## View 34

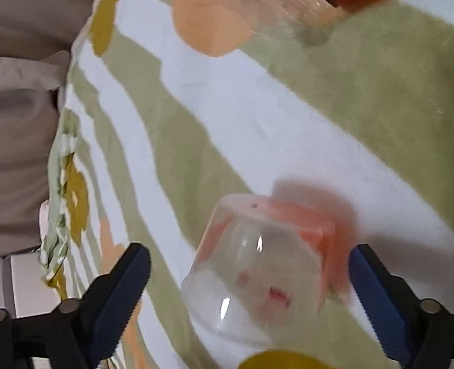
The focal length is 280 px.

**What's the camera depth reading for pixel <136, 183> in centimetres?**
approximately 33.5 centimetres

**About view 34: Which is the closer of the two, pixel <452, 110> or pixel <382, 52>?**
pixel <452, 110>

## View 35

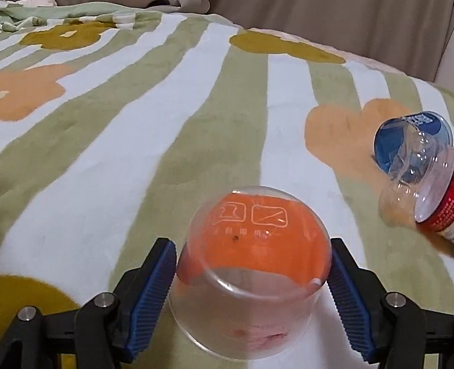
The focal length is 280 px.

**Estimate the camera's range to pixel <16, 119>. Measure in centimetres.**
approximately 20.9 centimetres

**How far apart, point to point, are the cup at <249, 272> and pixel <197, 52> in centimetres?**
approximately 41.9 centimetres

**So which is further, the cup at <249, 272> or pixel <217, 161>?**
pixel <217, 161>

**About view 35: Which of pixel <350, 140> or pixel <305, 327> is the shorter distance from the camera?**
pixel <305, 327>

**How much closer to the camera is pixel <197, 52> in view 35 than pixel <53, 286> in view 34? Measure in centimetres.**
49.9 centimetres

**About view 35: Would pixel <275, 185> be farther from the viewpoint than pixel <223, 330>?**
yes

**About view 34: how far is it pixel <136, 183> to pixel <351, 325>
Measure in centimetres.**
approximately 28.3 centimetres

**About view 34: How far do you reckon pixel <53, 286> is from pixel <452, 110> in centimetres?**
approximately 123.9 centimetres

